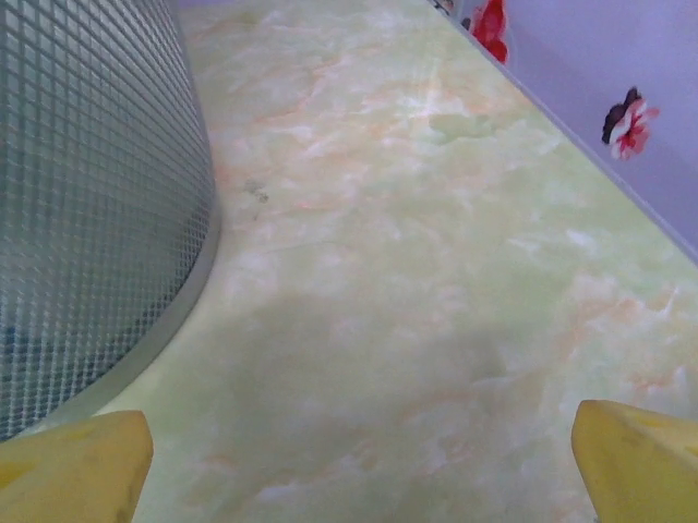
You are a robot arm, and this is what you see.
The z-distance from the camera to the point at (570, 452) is 14.6 cm.
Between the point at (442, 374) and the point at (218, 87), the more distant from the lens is the point at (218, 87).
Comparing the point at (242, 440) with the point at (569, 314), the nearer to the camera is the point at (242, 440).
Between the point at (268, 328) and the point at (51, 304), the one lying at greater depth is the point at (268, 328).
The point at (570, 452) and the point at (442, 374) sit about 5.0 cm from each other.
